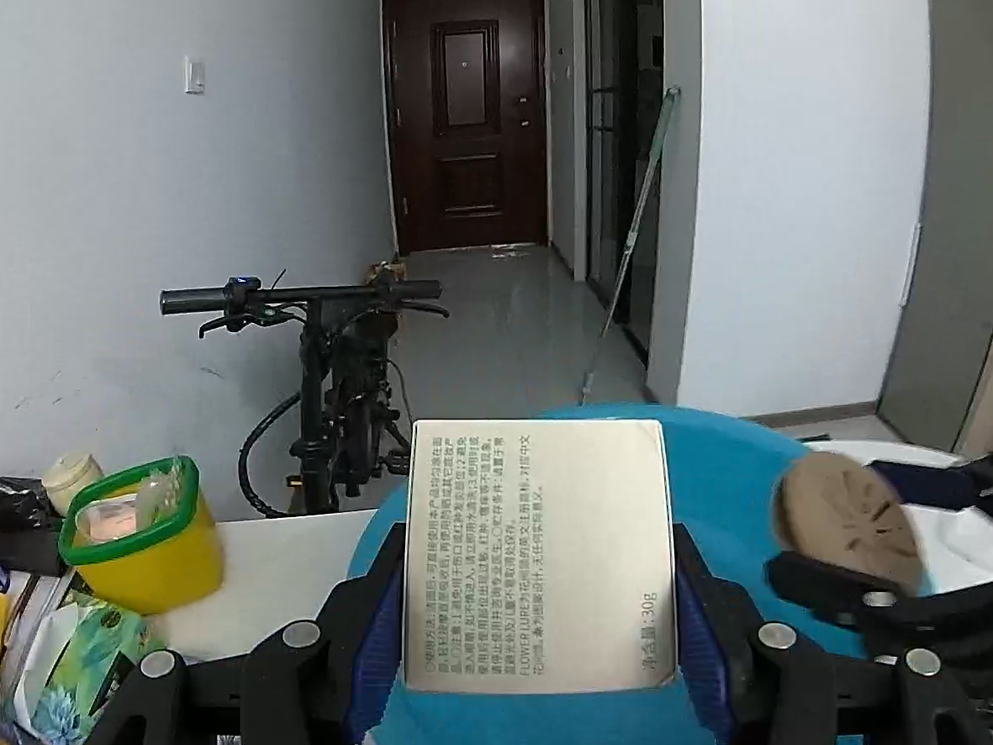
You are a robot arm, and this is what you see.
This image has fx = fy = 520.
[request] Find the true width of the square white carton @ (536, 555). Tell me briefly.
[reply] Around 5.4 cm across.
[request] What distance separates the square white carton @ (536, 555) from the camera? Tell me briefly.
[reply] Roughly 10.0 cm.
